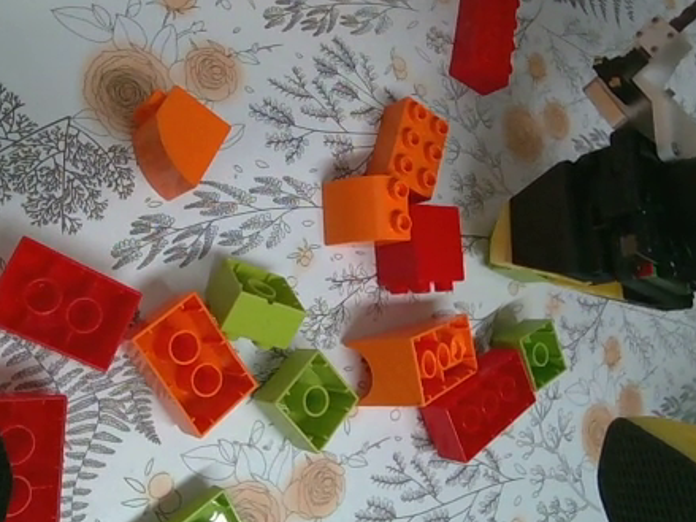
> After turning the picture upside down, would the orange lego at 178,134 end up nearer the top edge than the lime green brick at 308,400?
no
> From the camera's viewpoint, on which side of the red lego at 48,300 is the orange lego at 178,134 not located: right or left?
left
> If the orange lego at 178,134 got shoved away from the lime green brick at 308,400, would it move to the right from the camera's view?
no
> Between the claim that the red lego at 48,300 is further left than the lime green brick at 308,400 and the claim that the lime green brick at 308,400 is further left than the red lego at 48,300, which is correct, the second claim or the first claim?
the first claim
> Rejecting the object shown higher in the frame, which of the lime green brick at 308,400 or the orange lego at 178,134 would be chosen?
the lime green brick
